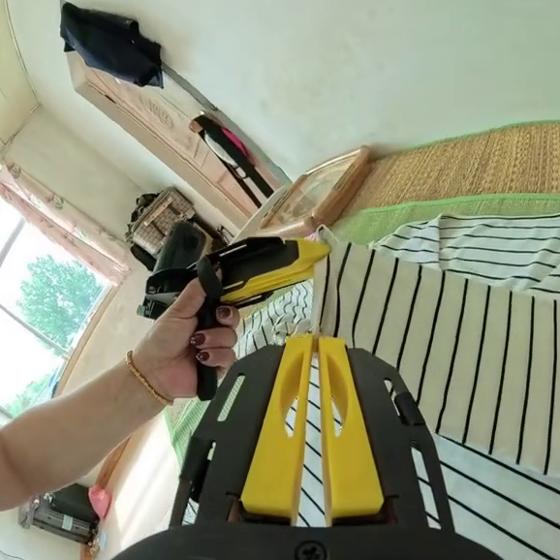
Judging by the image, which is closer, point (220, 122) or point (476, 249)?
point (476, 249)

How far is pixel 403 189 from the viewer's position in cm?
53.4

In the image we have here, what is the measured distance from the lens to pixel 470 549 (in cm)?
2.7

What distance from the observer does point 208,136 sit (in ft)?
3.577

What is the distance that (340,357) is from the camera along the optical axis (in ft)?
0.323

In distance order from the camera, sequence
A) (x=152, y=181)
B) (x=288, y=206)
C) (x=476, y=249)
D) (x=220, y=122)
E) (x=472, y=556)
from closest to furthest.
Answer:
1. (x=472, y=556)
2. (x=476, y=249)
3. (x=288, y=206)
4. (x=220, y=122)
5. (x=152, y=181)

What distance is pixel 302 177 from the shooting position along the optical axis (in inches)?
38.19

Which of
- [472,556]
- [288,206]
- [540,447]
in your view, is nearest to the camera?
[472,556]

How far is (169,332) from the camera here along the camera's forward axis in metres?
0.210

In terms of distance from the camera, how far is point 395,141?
668 millimetres

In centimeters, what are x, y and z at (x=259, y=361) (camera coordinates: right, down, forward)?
(-0.8, 3.0, 9.8)

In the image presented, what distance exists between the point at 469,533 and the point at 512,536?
36 millimetres

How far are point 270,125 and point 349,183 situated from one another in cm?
45.3

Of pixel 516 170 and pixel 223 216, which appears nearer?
pixel 516 170

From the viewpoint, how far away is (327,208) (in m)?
0.658

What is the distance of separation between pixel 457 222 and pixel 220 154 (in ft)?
3.447

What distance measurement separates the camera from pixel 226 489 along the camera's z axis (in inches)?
2.08

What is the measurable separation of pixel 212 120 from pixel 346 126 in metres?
0.628

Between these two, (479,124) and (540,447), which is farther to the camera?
(479,124)

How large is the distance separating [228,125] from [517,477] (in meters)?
1.309

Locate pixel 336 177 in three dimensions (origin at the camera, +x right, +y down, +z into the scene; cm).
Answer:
(14.2, -27.6, 70.2)

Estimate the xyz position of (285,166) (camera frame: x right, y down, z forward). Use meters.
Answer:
(0.013, -0.470, 1.097)

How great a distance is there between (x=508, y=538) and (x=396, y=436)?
0.618ft
